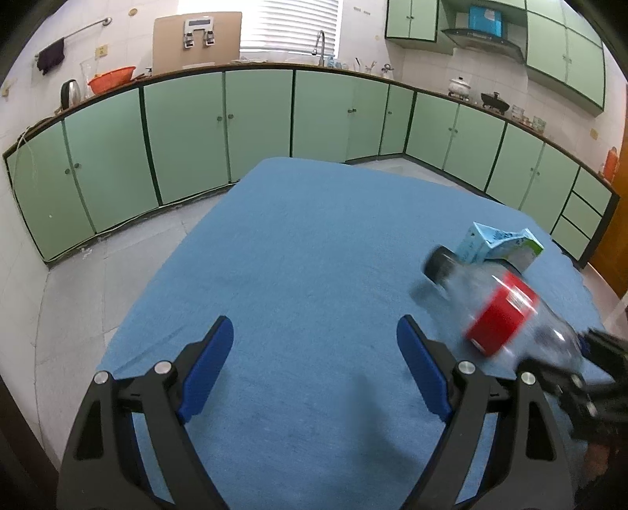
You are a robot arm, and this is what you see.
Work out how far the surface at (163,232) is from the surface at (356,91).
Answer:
61.6 inches
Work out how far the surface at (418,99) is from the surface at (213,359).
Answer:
100.1 inches
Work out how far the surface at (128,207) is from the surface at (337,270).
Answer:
51.9 inches
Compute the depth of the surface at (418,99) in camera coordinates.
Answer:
71.2 inches
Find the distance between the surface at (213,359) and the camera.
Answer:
3.5 inches
